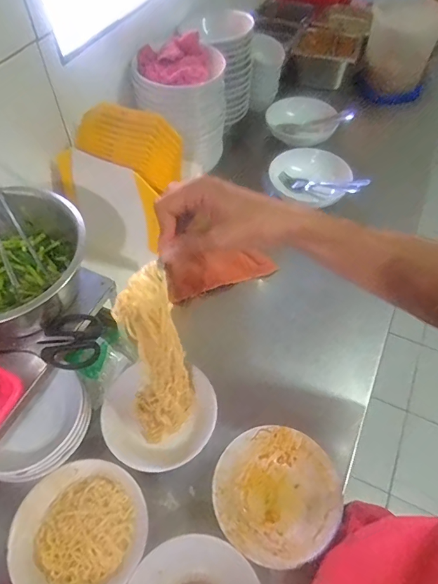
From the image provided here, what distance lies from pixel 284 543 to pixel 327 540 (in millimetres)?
55

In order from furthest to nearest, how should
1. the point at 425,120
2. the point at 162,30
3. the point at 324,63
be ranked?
the point at 425,120, the point at 324,63, the point at 162,30

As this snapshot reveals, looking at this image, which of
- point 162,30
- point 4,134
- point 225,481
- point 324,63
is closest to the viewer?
point 225,481

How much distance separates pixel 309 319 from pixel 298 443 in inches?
8.95

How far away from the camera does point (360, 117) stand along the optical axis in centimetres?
123.5

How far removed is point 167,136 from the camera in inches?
25.04

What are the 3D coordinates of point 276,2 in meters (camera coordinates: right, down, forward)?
(0.165, -0.835, 1.185)

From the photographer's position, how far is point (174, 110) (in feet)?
2.467

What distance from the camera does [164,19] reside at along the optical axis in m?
0.917

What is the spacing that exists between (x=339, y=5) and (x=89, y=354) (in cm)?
129.2

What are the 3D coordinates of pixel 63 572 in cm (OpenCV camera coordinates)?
(-17.9, 32.3, 47.3)

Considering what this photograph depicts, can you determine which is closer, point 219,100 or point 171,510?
point 171,510

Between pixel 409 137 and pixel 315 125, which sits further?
pixel 409 137

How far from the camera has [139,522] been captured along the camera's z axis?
1.664 ft

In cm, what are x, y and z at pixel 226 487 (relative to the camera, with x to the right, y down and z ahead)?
(1.0, 25.0, 52.6)

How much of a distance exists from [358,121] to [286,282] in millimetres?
805

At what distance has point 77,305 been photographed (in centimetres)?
58.4

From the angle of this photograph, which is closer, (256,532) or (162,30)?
(256,532)

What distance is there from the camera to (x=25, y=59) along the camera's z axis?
0.578 meters

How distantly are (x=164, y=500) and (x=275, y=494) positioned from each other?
150mm

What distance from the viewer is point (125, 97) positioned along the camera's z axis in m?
0.773

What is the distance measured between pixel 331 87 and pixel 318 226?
36.06 inches

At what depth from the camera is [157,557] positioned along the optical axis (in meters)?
0.486
